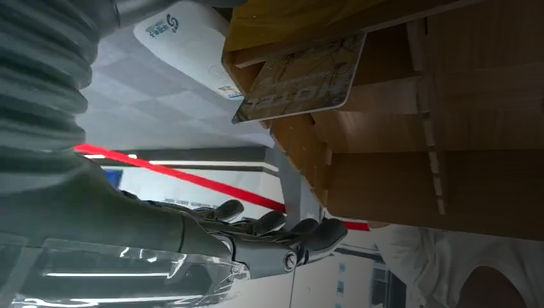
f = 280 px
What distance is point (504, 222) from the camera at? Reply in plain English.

Estimated at 190 millimeters.

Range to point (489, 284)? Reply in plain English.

The camera is 621 millimeters from point (489, 284).

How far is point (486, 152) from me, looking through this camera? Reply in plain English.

I'd estimate 209 millimeters.

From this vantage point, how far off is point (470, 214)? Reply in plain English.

That's 202 millimeters.

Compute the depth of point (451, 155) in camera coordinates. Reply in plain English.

Roughly 222 millimeters from the viewpoint.

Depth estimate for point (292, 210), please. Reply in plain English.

It's about 1356 millimeters away.

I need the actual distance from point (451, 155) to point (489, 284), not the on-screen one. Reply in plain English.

It's about 604 millimeters.

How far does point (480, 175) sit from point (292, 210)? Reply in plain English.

Straight line: 1178 millimeters.

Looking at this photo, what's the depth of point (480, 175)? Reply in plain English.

Maybe 207 millimeters.

